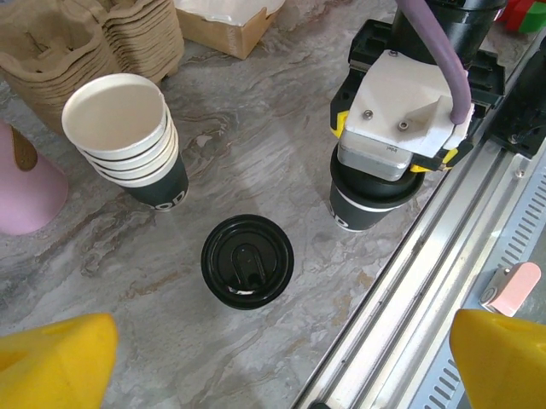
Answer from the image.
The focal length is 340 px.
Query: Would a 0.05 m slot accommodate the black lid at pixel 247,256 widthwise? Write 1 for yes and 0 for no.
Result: 0
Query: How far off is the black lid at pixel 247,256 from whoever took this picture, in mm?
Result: Approx. 339 mm.
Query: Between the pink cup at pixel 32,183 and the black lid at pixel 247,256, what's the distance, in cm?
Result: Approx. 25.7 cm.
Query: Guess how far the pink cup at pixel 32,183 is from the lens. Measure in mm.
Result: Approx. 370 mm.
